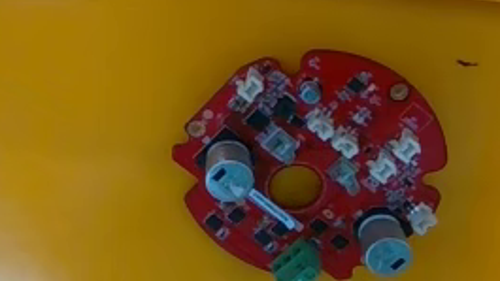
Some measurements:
1. Left or right: which direction should I push the circuit board at [363, 138] to widen its gap from the photo's centre line?
right
2. If the circuit board at [363, 138] were pushed to the left in the image, would it end up nearer the photo's centre?
yes
